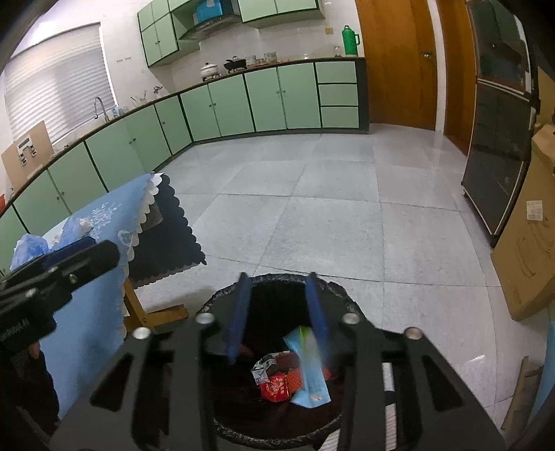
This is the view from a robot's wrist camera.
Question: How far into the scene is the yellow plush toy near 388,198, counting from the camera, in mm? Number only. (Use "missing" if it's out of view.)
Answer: missing

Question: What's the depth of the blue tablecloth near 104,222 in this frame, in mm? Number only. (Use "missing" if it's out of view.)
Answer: 304

